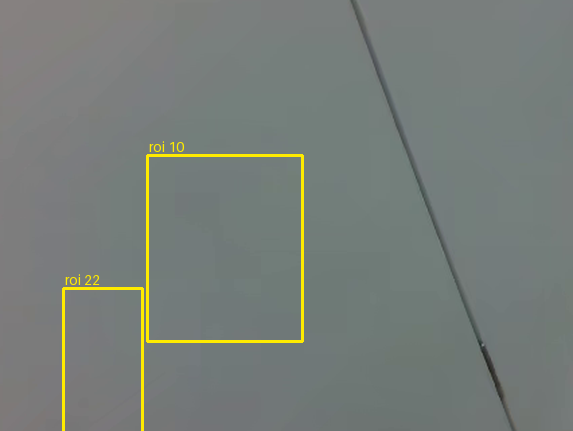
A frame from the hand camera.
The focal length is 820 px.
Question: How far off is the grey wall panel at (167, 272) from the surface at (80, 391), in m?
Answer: 0.060 m

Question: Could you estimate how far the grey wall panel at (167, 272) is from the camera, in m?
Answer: 0.345 m

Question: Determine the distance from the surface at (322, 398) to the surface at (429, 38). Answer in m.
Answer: 0.193 m

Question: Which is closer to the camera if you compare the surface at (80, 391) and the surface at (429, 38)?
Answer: the surface at (80, 391)

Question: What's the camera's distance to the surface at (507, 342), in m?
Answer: 0.518 m

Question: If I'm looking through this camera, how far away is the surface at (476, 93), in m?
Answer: 0.465 m

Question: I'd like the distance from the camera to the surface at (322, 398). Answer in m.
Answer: 0.416 m

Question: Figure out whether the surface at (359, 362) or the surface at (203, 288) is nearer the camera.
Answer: the surface at (203, 288)

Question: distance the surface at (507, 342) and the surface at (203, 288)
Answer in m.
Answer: 0.242 m

